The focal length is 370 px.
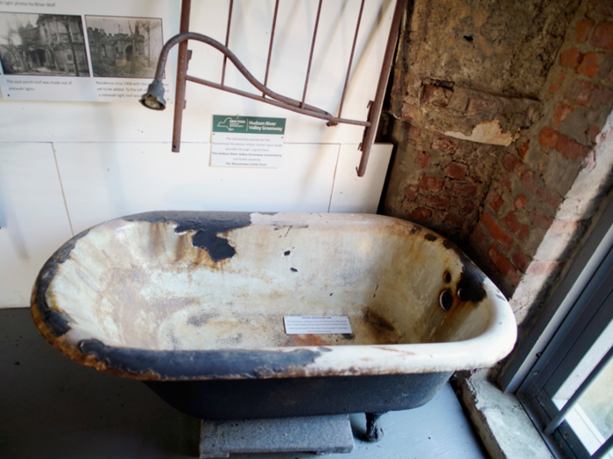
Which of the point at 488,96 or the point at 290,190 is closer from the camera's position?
the point at 488,96

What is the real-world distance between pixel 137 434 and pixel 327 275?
3.19 feet

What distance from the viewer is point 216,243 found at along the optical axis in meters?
1.59

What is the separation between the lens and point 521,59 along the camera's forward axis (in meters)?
1.34

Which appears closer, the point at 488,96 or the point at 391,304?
the point at 488,96

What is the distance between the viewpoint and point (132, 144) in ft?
5.02

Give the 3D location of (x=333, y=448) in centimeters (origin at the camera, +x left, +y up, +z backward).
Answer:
(-10, -78, -133)

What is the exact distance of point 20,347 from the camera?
1.65 m

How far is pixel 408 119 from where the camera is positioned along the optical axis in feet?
5.30

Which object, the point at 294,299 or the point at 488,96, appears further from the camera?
the point at 294,299

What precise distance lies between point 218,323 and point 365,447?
0.78m

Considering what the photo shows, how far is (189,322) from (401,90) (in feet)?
4.45

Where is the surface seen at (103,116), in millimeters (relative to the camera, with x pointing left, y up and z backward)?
(795, 443, -1460)

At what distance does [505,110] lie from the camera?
4.62ft

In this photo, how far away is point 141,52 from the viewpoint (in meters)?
1.35

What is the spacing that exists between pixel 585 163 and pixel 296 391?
3.71 feet

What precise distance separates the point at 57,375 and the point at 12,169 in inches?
34.1

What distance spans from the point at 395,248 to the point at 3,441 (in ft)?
5.43

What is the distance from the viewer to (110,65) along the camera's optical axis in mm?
1357

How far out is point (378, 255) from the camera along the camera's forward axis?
1710mm

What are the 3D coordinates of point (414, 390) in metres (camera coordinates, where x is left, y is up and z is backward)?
(-0.35, -0.53, -1.22)
